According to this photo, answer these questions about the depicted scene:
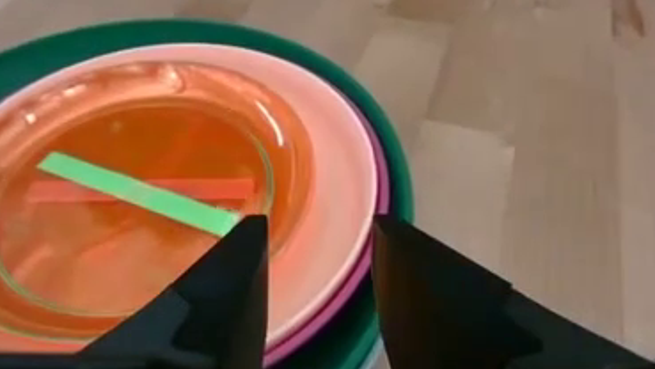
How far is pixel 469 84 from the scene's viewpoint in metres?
0.338

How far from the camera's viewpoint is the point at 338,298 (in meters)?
0.191

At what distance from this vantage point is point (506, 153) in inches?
11.78

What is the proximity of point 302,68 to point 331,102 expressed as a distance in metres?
0.032

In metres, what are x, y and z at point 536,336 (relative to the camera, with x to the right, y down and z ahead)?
(0.022, 0.016, 0.066)

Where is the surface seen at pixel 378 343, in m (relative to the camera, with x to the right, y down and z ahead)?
(0.016, 0.051, 0.192)

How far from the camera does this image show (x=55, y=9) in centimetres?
40.5

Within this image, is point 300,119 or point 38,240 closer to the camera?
point 38,240

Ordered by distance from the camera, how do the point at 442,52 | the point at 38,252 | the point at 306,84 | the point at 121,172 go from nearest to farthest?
the point at 38,252 < the point at 121,172 < the point at 306,84 < the point at 442,52

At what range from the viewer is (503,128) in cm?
31.2

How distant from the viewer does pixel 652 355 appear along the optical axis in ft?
0.740

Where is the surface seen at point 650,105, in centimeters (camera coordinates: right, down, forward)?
(17.2, -4.3, 32.5)

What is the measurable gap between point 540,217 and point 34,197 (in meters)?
0.222

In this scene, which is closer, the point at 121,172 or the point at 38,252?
the point at 38,252

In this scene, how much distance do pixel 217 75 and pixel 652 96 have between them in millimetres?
237

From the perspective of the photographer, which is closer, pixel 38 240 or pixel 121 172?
pixel 38 240

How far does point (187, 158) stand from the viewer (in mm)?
255

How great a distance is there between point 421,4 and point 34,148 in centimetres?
27.5

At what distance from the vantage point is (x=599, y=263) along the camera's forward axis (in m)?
0.254

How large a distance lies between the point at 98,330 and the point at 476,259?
0.154 metres

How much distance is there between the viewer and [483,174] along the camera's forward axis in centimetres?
28.8

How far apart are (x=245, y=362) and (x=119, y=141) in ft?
0.690

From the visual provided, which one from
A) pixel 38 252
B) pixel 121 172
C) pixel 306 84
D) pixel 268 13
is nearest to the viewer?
pixel 38 252
